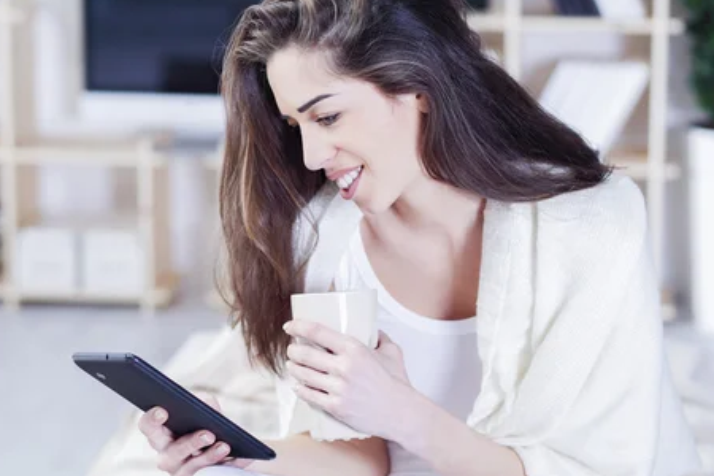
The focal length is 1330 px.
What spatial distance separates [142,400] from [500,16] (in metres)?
2.78

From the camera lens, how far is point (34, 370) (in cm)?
353

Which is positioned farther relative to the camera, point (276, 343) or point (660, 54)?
point (660, 54)

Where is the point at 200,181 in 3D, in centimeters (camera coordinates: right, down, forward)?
(-52, -19, 440)

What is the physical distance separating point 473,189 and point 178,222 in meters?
3.00

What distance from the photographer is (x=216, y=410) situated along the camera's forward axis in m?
1.42

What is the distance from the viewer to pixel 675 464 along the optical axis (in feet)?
5.33

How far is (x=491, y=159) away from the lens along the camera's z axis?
1501mm

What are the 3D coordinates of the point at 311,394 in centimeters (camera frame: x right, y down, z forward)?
(-5, 16, 133)

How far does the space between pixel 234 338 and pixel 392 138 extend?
1.02m

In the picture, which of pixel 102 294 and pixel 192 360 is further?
pixel 102 294

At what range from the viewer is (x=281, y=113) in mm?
1530

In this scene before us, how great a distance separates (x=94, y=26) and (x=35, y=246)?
0.72m

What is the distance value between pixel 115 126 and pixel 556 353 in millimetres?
3182

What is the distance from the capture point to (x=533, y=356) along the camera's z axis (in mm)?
1501

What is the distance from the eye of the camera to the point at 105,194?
14.6ft

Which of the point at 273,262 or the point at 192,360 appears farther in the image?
the point at 192,360

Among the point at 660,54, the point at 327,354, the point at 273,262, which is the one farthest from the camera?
the point at 660,54

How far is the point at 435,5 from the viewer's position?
1.47 metres

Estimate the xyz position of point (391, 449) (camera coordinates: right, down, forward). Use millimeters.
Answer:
(43, 270, 1699)

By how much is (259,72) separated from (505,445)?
0.51 m

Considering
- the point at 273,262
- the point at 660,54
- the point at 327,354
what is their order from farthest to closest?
the point at 660,54 > the point at 273,262 > the point at 327,354

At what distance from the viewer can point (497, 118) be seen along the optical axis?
1.52 meters
